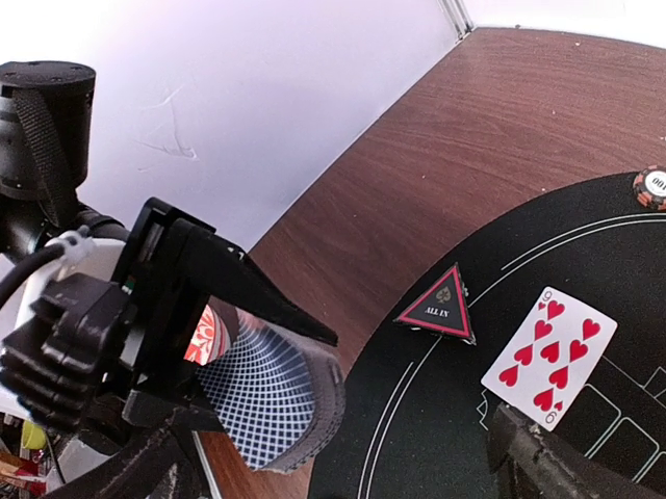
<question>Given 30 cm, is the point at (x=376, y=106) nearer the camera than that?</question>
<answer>No.</answer>
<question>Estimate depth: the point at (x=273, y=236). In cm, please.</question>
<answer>The camera is 45.3 cm from the point at (x=273, y=236).</answer>
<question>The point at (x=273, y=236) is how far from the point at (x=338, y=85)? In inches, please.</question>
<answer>Somewhere around 9.6 in.</answer>
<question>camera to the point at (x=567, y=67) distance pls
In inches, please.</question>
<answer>The camera is 13.0 in from the point at (x=567, y=67).</answer>
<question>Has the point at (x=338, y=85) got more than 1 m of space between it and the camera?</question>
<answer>No.</answer>
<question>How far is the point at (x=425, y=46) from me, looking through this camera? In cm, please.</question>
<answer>Depth: 53.3 cm.</answer>
